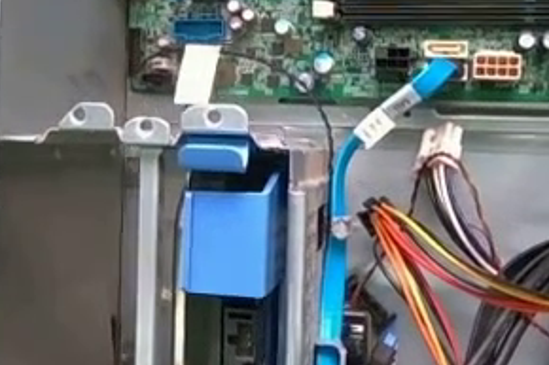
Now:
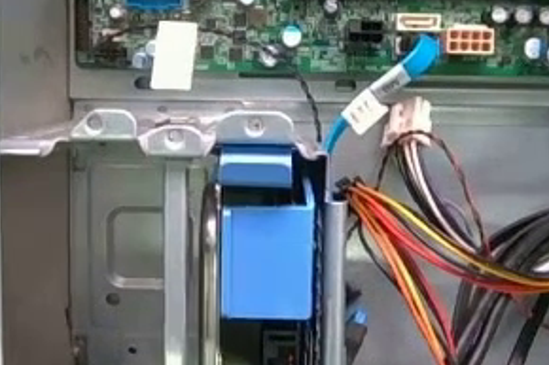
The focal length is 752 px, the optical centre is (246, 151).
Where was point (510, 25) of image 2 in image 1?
[541, 51]
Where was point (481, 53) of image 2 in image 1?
[510, 79]
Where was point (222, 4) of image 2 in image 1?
[262, 35]
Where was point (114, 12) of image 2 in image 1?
[162, 41]
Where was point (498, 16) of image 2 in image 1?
[526, 41]
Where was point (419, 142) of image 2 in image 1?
[446, 165]
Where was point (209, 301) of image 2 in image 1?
[180, 281]
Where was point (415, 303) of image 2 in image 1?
[421, 316]
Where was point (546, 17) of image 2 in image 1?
out of view
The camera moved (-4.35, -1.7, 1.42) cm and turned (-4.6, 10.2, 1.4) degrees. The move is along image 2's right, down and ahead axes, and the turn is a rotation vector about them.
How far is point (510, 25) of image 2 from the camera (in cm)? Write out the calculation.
Match in image 1: (541, 51)
Lens distortion: small
Without the rotation = (541, 51) rotated by (4.6, -10.2, -1.4) degrees = (395, -10)
Disparity in x = 395 - 510 = -115 px
Pixels from centre = 395 - 246 = 149 px
Depth = (focal length · move right - pixels from centre · move ahead) / disparity = (752 · (-4.35) - 149 · 1.42) / (-115) = (-3271.2 - 211.58) / (-115) = -3482.78 / (-115) = 30.3 cm
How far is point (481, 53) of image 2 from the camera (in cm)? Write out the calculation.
Match in image 1: (510, 79)
Lens distortion: small
Without the rotation = (510, 79) rotated by (4.6, -10.2, -1.4) degrees = (367, 17)
Disparity in x = 367 - 481 = -114 px
Pixels from centre = 367 - 246 = 121 px
Depth = (focal length · move right - pixels from centre · move ahead) / disparity = (752 · (-4.35) - 121 · 1.42) / (-114) = (-3271.2 - 171.82) / (-114) = -3443.02 / (-114) = 30.2 cm
